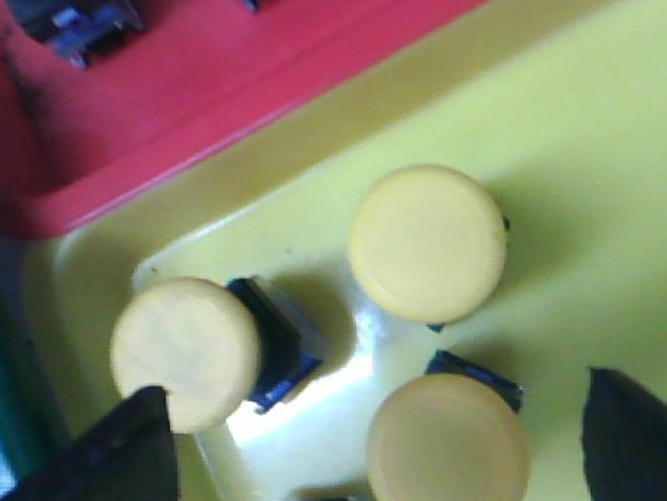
How far is pixel (483, 150) from me, looking through this camera in centimetres? Format: JSON
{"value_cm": 25}
How much distance separates the camera from pixel (332, 260) in centimetres? Format: JSON
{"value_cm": 25}
Is pixel (69, 497) less than 4cm away from where the picture was taken? Format: JSON
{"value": false}
how far is pixel (485, 6) from pixel (216, 298) in real life
[centimetres] Format: JSON
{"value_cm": 12}
Estimate the camera's range to pixel (222, 407). [centimetres] Format: JSON
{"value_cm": 18}
